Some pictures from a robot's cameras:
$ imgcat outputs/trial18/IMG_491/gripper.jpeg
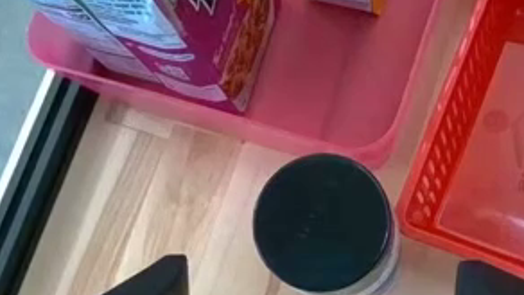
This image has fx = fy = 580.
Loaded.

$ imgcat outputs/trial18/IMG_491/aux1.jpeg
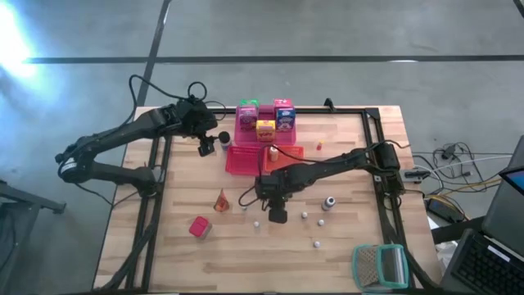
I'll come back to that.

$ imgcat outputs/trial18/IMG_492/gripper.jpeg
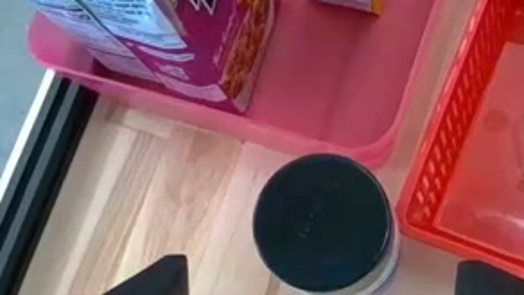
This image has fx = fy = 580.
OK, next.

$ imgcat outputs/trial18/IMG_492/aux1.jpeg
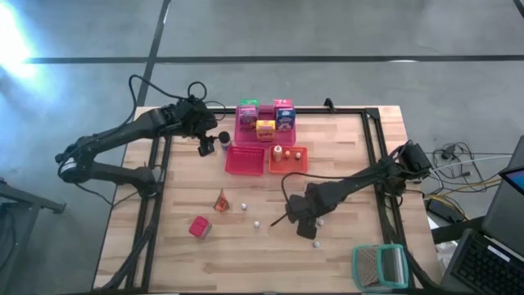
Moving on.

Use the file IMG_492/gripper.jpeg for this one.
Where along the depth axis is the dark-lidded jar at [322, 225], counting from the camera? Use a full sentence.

The distance between the lens and the dark-lidded jar at [322, 225] is 0.181 metres.

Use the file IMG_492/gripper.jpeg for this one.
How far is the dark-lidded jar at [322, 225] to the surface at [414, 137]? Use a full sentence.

The dark-lidded jar at [322, 225] and the surface at [414, 137] sit about 0.133 metres from each other.

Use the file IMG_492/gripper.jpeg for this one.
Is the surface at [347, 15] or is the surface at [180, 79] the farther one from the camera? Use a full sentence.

Of the pair the surface at [347, 15] and the surface at [180, 79], the one farther out is the surface at [347, 15].

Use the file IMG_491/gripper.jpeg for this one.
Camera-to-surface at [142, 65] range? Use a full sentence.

The photo places the surface at [142, 65] at a depth of 0.279 metres.

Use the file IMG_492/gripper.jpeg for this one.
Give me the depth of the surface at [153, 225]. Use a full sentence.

From the lens, the surface at [153, 225] is about 0.314 metres away.

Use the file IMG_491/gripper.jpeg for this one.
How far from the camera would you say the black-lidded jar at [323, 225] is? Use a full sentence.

From the lens, the black-lidded jar at [323, 225] is about 0.181 metres away.

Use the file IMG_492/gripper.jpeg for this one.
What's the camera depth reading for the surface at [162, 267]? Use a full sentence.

The surface at [162, 267] is at a depth of 0.100 metres.

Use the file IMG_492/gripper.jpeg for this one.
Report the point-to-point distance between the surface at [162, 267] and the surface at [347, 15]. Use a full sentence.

The distance separating the surface at [162, 267] and the surface at [347, 15] is roughly 0.251 metres.

